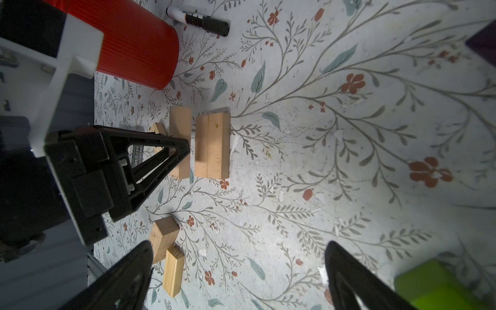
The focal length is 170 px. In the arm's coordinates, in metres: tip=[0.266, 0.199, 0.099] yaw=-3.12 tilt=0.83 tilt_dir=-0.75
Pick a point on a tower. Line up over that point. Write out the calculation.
Tower: at (212, 145)
Where the gripper would land: (295, 213)
Offset right in the picture: about -0.095 m
Offset up in the picture: about 0.066 m
Picture right, in the arm's axes = (cos(yaw), sin(yaw)) = (cos(-3.12), sin(-3.12)) = (-1.000, -0.022)
Picture up, in the arm's axes = (-sin(yaw), cos(yaw)) = (0.022, -1.000)
Move = offset right * picture right + offset up * picture up = -0.095 * (-1.000, -0.022) + 0.066 * (0.022, -1.000) = (0.096, -0.064) m
New position = tip + move = (0.266, 0.199) + (0.096, -0.064) = (0.362, 0.135) m
Distance to move = sqrt(0.096^2 + (-0.064)^2) = 0.115 m
Lined up to begin with (within 0.02 m)? 0.115 >= 0.02, so no
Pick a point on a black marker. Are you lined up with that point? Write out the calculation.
Black marker: at (198, 22)
Where the gripper would land: (295, 213)
Offset right in the picture: about -0.115 m
Offset up in the picture: about 0.223 m
Picture right, in the arm's axes = (cos(yaw), sin(yaw)) = (cos(-3.12), sin(-3.12)) = (-1.000, -0.022)
Picture up, in the arm's axes = (-sin(yaw), cos(yaw)) = (0.022, -1.000)
Move = offset right * picture right + offset up * picture up = -0.115 * (-1.000, -0.022) + 0.223 * (0.022, -1.000) = (0.120, -0.220) m
New position = tip + move = (0.266, 0.199) + (0.120, -0.220) = (0.386, -0.021) m
Distance to move = sqrt(0.120^2 + (-0.220)^2) = 0.251 m
Lined up (within 0.02 m)? 0.251 >= 0.02, so no
